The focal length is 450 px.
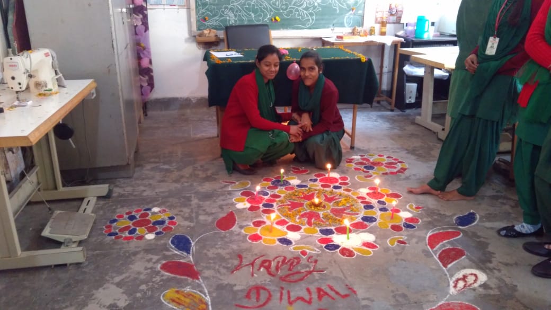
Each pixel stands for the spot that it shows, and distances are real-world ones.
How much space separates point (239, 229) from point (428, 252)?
105cm

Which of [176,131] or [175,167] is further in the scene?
[176,131]

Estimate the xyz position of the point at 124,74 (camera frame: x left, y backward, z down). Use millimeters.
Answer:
(1139, -3371, -602)

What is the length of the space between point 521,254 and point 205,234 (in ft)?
5.58

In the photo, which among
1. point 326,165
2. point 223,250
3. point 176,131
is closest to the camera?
point 223,250

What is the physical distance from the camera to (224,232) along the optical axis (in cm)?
257

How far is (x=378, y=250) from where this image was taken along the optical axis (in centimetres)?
239

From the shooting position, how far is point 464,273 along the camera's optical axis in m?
2.20

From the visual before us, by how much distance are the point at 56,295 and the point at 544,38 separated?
8.54ft

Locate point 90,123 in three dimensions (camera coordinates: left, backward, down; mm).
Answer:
(1289, -3117, -221)

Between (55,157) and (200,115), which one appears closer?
(55,157)

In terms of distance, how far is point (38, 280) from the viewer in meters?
2.14

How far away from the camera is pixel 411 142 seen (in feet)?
13.7

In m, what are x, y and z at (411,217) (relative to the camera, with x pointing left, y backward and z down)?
(-0.84, -2.75, 0.38)

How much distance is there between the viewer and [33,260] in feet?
7.23

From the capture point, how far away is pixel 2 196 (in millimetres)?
2051

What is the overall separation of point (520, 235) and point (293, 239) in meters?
1.27

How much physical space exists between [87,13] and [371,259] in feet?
7.66

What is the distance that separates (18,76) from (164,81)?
9.64ft

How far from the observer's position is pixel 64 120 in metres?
3.05

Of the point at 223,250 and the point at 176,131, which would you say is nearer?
the point at 223,250

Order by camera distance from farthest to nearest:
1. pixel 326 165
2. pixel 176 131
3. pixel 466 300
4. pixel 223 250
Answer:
1. pixel 176 131
2. pixel 326 165
3. pixel 223 250
4. pixel 466 300

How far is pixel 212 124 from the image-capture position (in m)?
4.73
